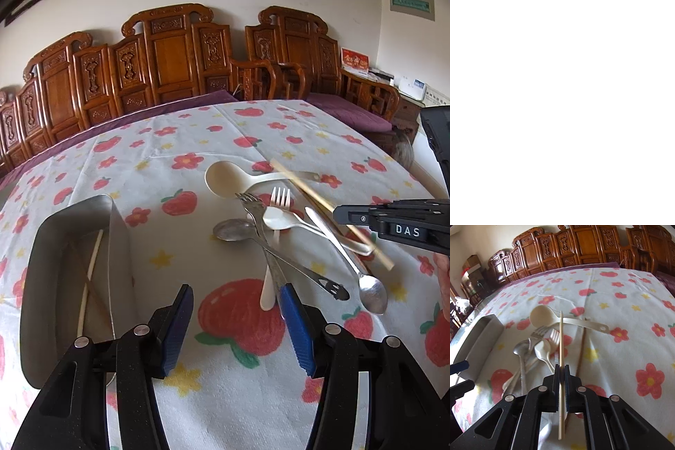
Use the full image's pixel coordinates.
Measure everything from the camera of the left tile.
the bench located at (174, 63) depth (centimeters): 91.3
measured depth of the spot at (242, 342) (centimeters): 16.1
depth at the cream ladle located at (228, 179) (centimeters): 28.1
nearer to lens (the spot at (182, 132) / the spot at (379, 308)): spot at (379, 308)
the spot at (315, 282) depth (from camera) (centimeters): 19.3
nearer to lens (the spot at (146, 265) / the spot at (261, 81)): spot at (146, 265)
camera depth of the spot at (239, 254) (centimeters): 22.1
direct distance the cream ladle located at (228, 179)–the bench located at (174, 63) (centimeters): 109.2
